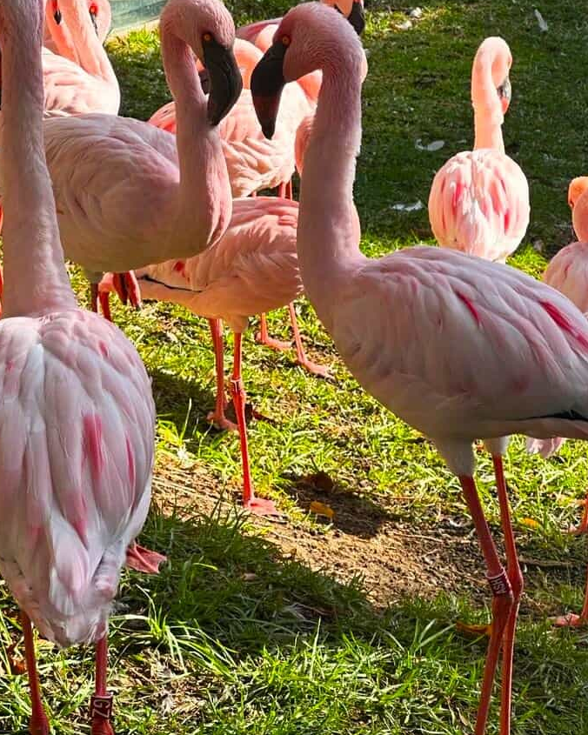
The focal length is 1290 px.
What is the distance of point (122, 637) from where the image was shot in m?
3.23

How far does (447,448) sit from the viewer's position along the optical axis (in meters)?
3.19

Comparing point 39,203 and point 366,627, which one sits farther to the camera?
point 366,627

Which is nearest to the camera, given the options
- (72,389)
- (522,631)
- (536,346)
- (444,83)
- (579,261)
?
(72,389)

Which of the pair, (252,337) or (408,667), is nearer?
(408,667)

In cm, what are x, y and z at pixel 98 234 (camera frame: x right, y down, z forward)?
(-63, -43, 413)

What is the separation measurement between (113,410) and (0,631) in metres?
0.96

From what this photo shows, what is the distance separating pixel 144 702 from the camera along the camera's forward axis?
3.08 metres

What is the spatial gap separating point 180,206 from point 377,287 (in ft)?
3.45

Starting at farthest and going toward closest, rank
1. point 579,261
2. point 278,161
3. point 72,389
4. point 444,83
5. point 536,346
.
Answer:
1. point 444,83
2. point 278,161
3. point 579,261
4. point 536,346
5. point 72,389

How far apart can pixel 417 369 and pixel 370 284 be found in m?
0.25

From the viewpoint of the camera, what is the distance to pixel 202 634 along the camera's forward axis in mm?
3281

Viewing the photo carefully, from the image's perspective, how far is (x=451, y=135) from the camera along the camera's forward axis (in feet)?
23.7

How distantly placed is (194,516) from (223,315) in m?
0.88

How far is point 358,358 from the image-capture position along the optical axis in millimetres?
3161

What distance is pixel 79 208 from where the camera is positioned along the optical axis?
4186mm

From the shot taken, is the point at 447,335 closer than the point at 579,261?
Yes

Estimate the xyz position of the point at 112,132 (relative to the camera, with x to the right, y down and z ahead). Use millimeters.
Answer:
(-608, -788, 4286)

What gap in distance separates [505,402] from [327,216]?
2.18ft

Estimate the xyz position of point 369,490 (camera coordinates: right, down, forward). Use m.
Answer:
(0.26, 0.42, 4.46)

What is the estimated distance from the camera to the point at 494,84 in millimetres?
5554

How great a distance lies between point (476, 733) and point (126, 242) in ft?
6.39

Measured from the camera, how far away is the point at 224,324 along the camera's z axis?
4.82 metres
